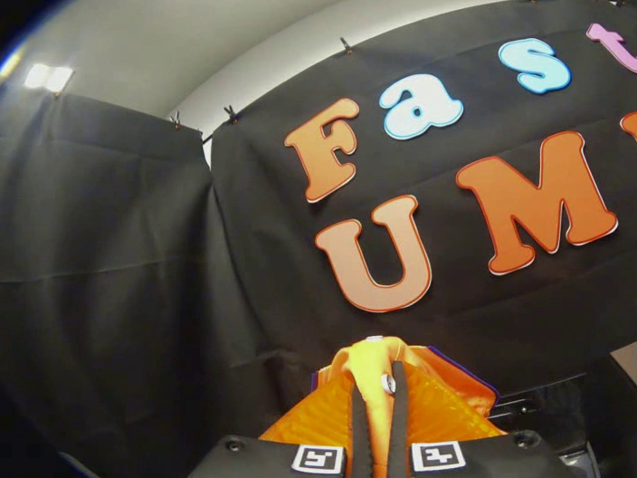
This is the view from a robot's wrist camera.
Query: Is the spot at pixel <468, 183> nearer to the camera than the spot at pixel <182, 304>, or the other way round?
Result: the spot at pixel <468, 183>
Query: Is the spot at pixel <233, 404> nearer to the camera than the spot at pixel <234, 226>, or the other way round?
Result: the spot at pixel <233, 404>
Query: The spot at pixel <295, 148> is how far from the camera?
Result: approximately 1034 mm
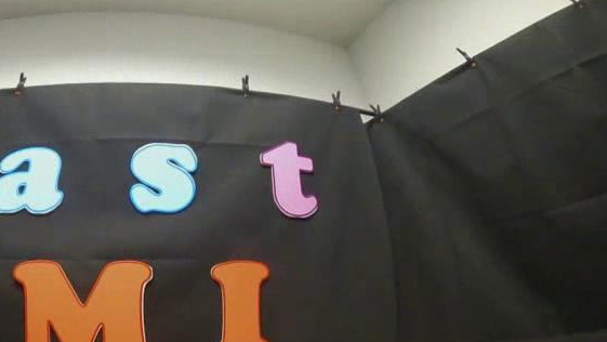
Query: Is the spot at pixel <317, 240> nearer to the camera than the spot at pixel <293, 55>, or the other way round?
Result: the spot at pixel <317, 240>
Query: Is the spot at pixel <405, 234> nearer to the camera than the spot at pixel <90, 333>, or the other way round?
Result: the spot at pixel <90, 333>
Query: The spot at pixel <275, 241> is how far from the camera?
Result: approximately 1013 mm
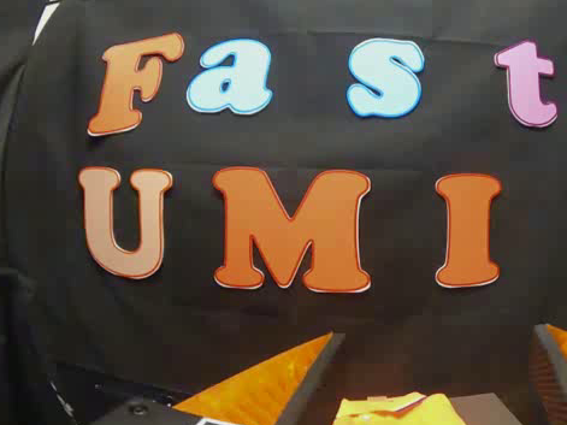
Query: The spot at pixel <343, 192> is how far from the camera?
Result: approximately 923 mm
